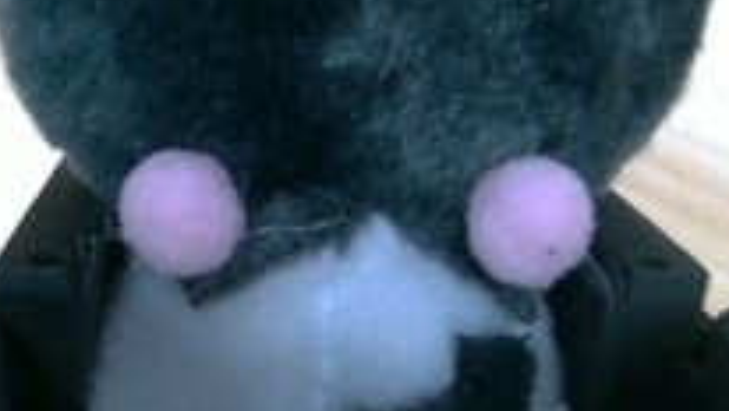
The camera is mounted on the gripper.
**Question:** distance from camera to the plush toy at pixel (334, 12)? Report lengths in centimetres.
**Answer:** 6.3 cm

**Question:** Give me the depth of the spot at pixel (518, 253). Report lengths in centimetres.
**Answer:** 7.1 cm

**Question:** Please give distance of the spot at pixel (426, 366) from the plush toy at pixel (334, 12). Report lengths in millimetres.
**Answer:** 35 mm

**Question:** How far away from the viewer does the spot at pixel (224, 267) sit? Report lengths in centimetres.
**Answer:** 7.3 cm

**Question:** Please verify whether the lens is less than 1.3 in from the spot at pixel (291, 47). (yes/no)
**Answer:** no

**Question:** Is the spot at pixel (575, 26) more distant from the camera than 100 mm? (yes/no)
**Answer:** no

